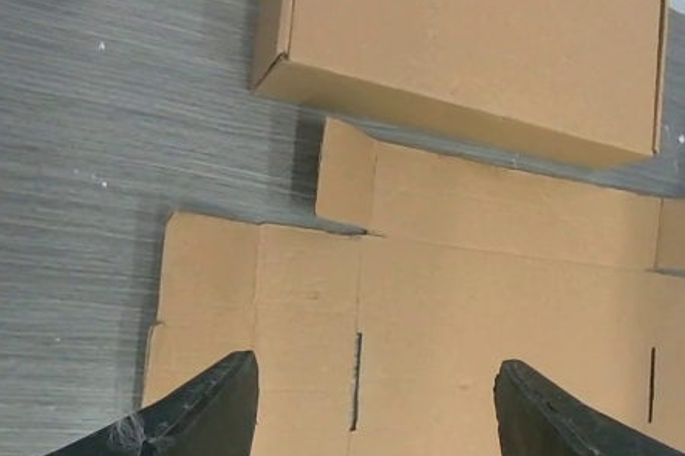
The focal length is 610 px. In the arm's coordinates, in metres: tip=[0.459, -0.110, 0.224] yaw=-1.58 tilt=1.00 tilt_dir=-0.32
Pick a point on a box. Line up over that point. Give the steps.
Box: pixel (504, 33)
Going straight down, the gripper lands at: (211, 336)
Offset right in the image ~ 0.148 m
Offset up in the image ~ 0.176 m
Image right, in the arm's axes = (cos(yaw), sin(yaw)) = (cos(-1.58), sin(-1.58)) = (-0.009, -1.000)
Image up, in the arm's axes = (-sin(yaw), cos(yaw)) = (1.000, -0.009)
Move = offset right * image right + offset up * image up = 0.148 * (-0.009, -1.000) + 0.176 * (1.000, -0.009) = (0.175, -0.150) m
New position = tip + move = (0.459, -0.110) + (0.175, -0.150) = (0.634, -0.260) m
Length of the move = sqrt(0.175**2 + (-0.150)**2) = 0.230 m
Already lined up (within 0.02 m)? 0.230 >= 0.02, so no
